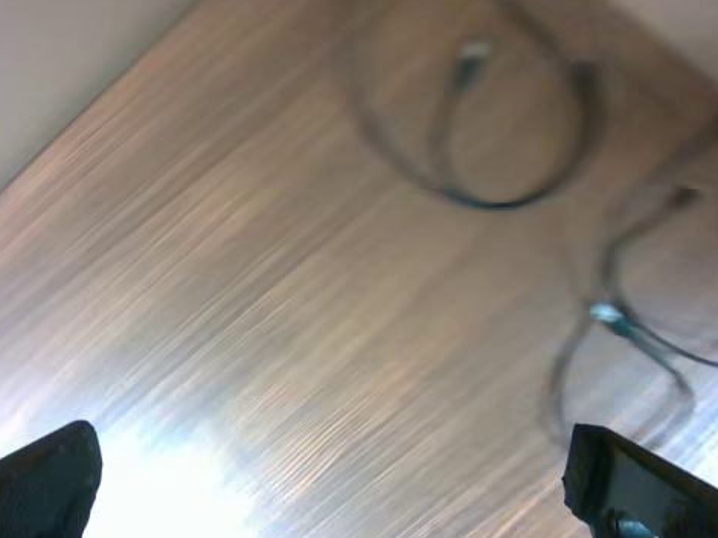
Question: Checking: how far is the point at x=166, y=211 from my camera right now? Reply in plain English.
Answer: Maybe 43.1 cm.

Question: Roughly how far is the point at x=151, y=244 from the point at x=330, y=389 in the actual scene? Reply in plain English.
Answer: Looks like 20.1 cm.

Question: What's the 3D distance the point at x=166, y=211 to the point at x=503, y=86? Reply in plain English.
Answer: The distance is about 30.9 cm.

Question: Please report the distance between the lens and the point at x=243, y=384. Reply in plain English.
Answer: Around 40.9 cm.

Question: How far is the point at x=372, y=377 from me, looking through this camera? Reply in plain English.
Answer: It's about 40.1 cm away.

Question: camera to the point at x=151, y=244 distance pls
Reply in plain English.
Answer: Around 42.9 cm.

